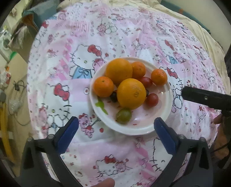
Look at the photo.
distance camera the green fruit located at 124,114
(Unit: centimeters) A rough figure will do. Its depth is about 17 cm.
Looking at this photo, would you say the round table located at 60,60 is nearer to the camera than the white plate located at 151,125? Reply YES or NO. NO
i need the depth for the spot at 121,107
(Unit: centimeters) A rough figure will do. I'd estimate 20 cm.
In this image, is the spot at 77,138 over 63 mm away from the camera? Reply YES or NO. YES
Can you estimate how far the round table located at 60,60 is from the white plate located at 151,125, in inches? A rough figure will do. Close to 11 in.
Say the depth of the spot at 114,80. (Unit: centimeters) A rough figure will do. Estimated at 19 cm.
